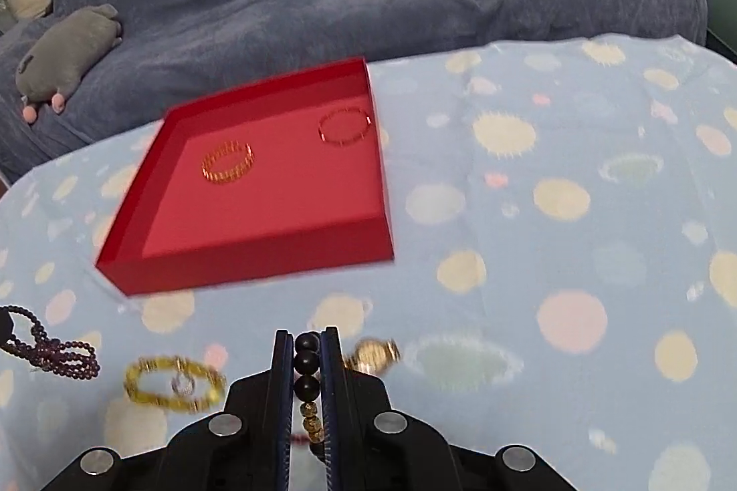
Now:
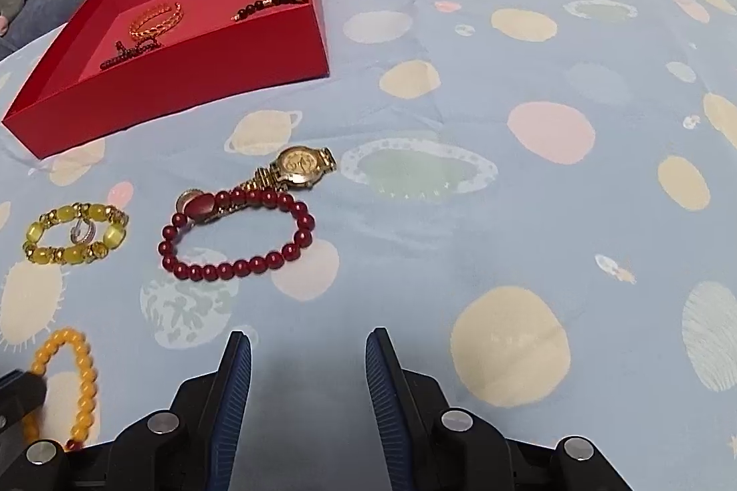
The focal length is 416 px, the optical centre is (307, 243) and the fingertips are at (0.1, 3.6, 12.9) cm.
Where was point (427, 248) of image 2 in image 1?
[463, 426]
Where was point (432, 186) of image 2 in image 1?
[472, 379]
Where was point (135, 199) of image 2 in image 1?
[230, 363]
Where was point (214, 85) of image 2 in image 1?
[294, 262]
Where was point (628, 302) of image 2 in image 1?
[608, 465]
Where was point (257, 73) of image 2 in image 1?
[332, 257]
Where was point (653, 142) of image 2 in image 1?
[657, 320]
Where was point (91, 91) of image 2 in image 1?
[182, 258]
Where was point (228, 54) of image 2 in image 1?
[307, 242]
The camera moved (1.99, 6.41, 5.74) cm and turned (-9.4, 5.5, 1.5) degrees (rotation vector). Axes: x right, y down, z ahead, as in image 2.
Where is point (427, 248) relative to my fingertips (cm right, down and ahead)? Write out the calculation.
In image 1: (463, 426)
Lens distortion: too large to triangulate
Depth ~ 16.4 cm
Right of the camera ~ 4.9 cm
Down from the camera ~ 0.2 cm
Offset = (right, down, depth) - fingertips = (4.9, 0.2, 16.4) - (0.1, 3.6, 12.9) = (4.8, -3.4, 3.5) cm
Between the fingers? no
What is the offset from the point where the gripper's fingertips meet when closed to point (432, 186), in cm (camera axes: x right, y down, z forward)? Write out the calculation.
In image 1: (472, 379)
Lens distortion: too large to triangulate
Depth ~ 17.8 cm
Right of the camera ~ 5.6 cm
Down from the camera ~ -2.5 cm
Offset = (right, down, depth) - fingertips = (5.6, -2.5, 17.8) - (0.1, 3.6, 12.9) = (5.5, -6.1, 4.9) cm
Between the fingers? no
